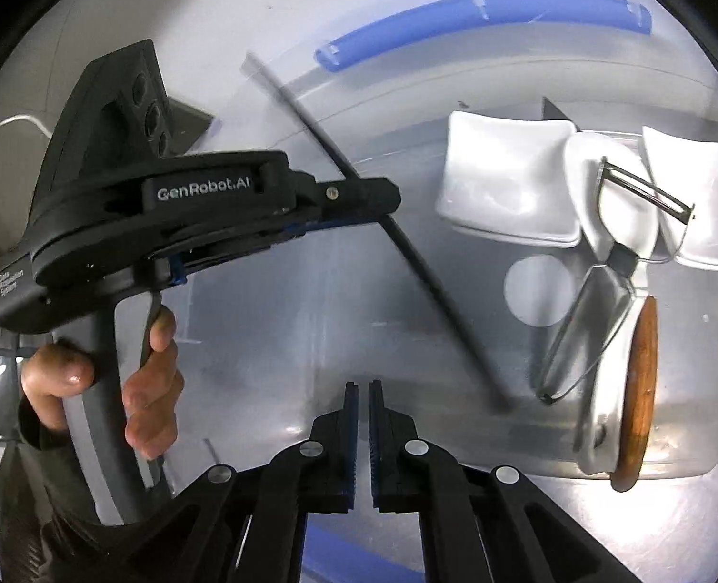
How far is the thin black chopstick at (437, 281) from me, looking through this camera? about 0.253 m
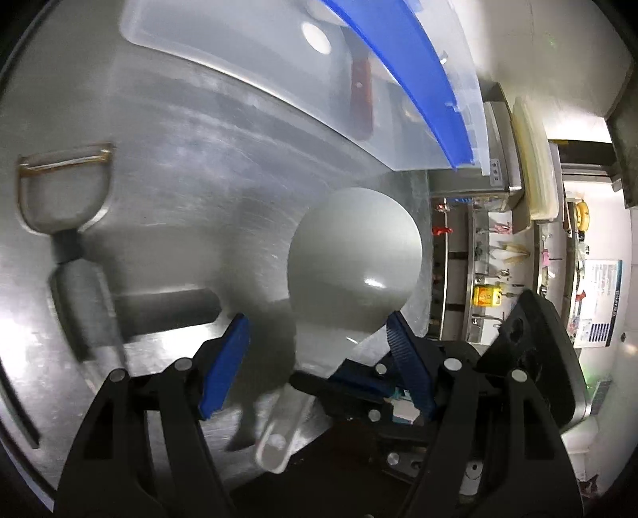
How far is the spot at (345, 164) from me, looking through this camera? about 0.235 m
